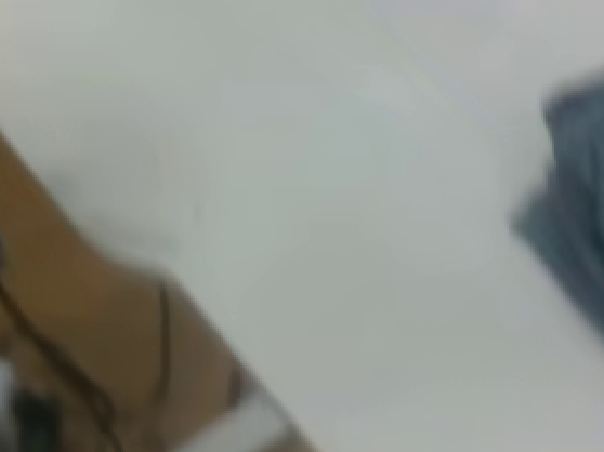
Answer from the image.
distance from camera to the surface at (107, 89)? Give it in centimeters. Tell me briefly. About 76.7 cm from the camera.
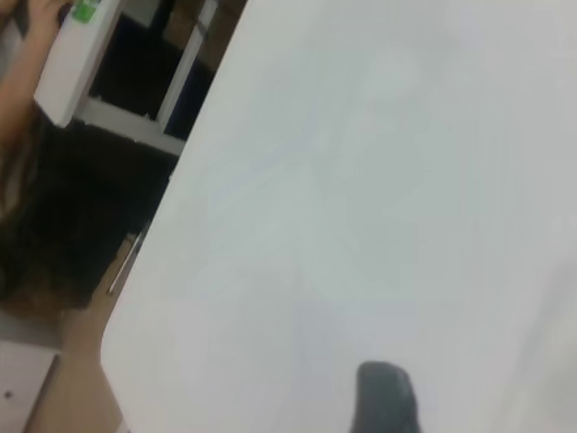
distance from camera to the surface at (524, 372)? Give it in centimeters. Tell me briefly. About 31.5 cm from the camera.
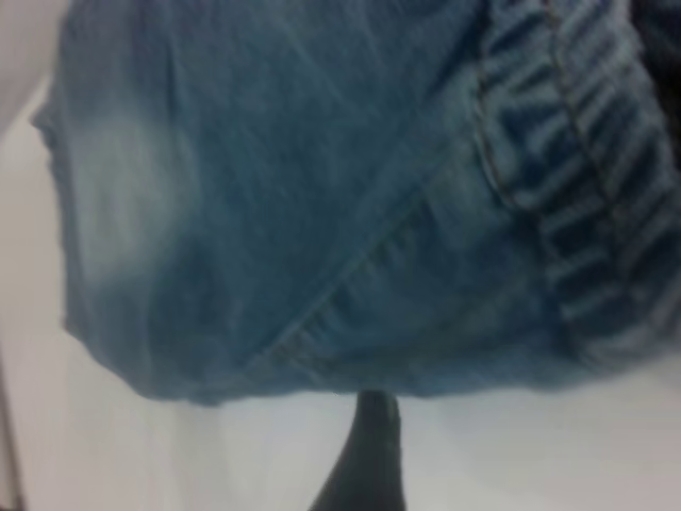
distance from camera to the surface at (86, 184)? Give it in centimeters. Tell me briefly. About 39.4 cm from the camera.
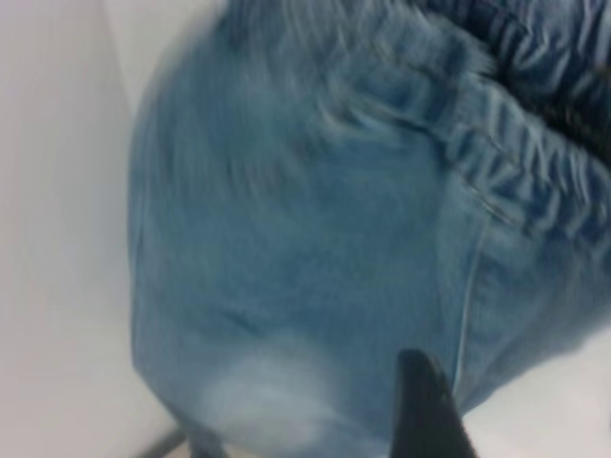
distance from camera to the surface at (433, 385)? Give it in centimeters. Tell me briefly. About 10.6 cm from the camera.
